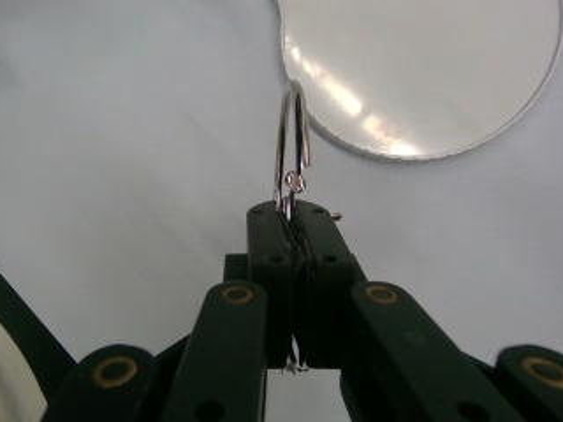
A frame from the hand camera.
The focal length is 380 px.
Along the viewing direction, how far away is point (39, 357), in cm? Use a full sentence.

From the viewpoint of this photo, point (39, 357) is 35.6 cm away.

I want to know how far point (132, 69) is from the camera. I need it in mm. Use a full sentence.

The distance from the camera to point (132, 69) is 275 mm.

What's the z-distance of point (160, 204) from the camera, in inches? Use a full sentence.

The camera is separated from point (160, 204) by 10.8 in.

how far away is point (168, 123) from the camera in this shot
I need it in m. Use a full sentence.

The depth of point (168, 123) is 0.273 m.

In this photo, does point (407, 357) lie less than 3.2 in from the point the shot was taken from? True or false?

True

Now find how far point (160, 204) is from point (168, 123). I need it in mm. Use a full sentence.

The 3D distance between point (168, 123) and point (160, 204) comes to 59 mm.

